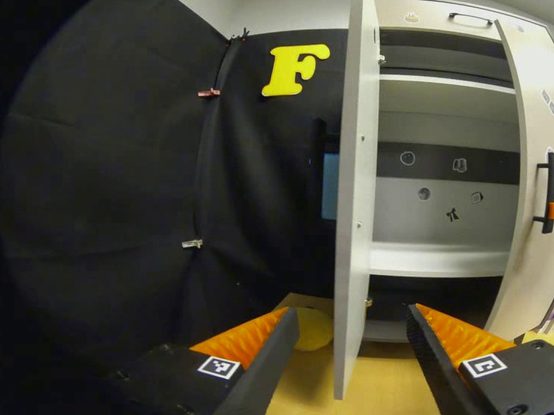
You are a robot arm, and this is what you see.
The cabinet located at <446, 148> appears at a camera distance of 57.2 cm.
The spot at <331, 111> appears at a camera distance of 92.2 cm.
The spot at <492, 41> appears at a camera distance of 25.4 cm.
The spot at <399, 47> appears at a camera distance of 45.0 cm.
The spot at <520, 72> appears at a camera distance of 21.4 cm.
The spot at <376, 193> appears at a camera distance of 68.7 cm.
